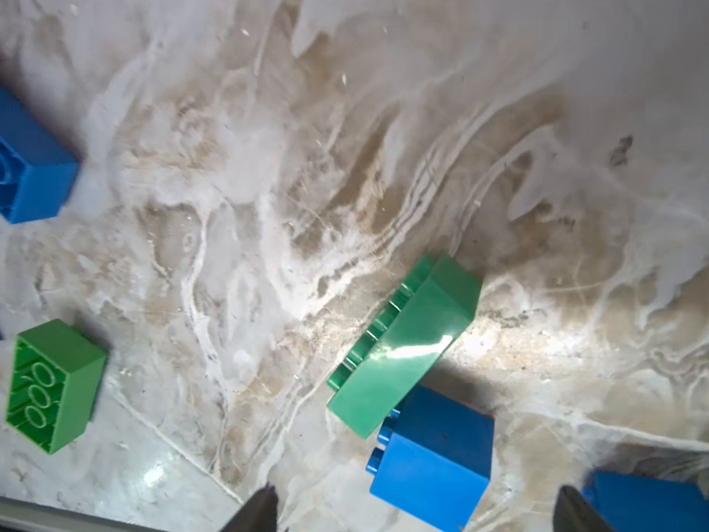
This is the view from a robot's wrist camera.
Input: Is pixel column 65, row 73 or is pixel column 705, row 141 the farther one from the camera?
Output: Pixel column 65, row 73.
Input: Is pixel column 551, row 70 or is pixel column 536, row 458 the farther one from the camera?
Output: Pixel column 536, row 458.
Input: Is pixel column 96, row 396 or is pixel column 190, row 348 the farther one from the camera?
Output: Pixel column 96, row 396.
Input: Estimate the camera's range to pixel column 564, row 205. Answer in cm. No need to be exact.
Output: About 12 cm.
